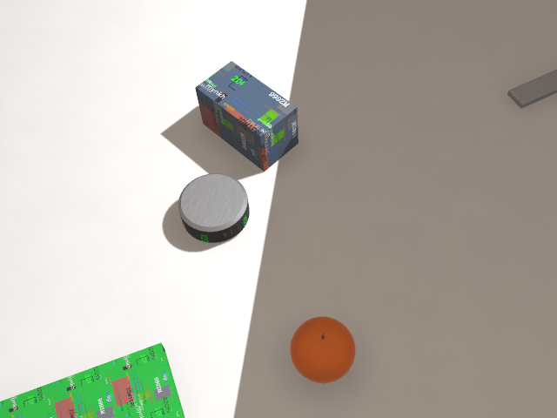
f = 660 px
Measured from the camera, the box seen at [248, 115] is 81.8 centimetres away.
Measured from the camera, the can seen at [214, 207] is 79.2 centimetres away.
Measured from the camera, the spot at [253, 111] is 82.1 centimetres away.
Measured from the camera, the spot at [177, 156] is 88.1 centimetres away.
